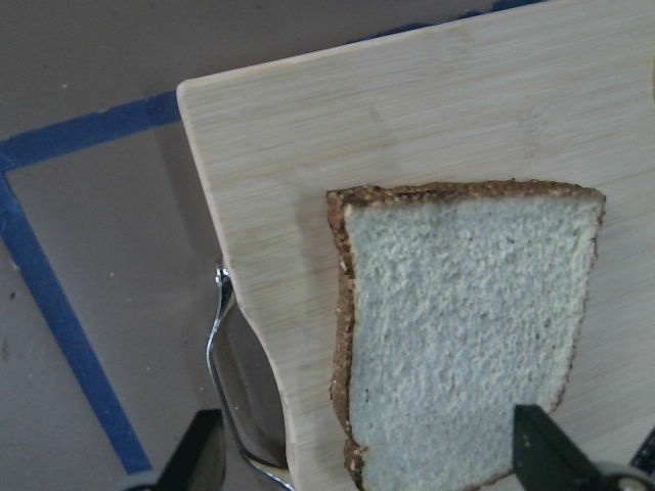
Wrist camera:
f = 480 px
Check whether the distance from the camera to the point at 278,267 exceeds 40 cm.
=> no
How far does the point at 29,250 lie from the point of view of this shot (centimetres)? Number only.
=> 16.0
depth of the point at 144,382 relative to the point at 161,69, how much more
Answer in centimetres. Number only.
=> 2.9
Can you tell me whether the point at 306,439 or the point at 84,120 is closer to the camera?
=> point at 84,120
